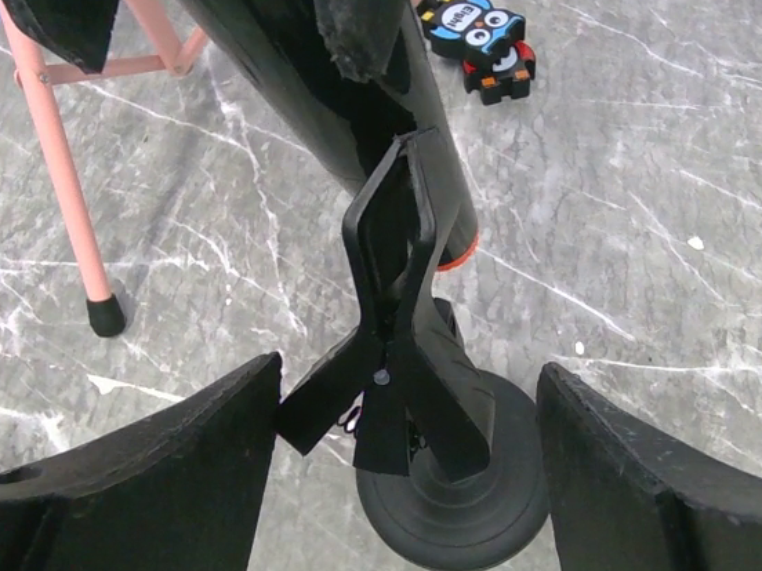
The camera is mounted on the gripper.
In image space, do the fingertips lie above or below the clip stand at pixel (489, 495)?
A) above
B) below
A)

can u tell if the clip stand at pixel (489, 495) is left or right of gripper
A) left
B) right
B)

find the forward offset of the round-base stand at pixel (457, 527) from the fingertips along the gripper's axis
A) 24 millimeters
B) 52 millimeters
A)

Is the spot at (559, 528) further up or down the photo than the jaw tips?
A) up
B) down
B)

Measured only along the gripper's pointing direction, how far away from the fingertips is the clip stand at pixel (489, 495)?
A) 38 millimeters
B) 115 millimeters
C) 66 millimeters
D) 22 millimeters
A)

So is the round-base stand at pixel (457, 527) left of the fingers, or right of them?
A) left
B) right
B)

